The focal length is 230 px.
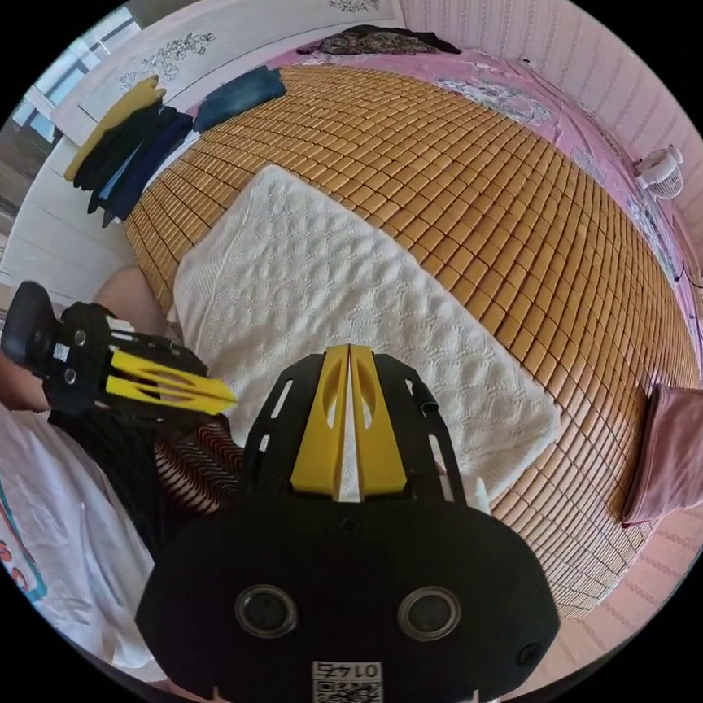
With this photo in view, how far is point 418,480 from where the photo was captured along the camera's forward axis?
5.9 cm

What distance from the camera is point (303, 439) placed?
0.07m

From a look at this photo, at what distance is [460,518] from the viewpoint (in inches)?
1.72

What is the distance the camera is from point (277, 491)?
5.6 cm

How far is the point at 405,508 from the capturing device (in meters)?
0.05

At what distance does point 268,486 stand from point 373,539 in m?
0.03

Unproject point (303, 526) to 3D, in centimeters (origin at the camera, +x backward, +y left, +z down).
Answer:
(-4.4, 1.1, 4.1)

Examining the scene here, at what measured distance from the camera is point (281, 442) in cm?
7.0

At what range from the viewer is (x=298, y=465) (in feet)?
0.21

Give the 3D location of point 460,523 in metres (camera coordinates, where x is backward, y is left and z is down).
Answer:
(-0.043, -0.027, 0.042)

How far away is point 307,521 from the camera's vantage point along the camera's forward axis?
0.04m

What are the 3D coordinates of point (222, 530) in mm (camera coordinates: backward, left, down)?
(-40, 32, 44)

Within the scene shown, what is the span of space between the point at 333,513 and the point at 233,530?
0.03 meters

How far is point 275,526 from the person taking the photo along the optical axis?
4.3cm
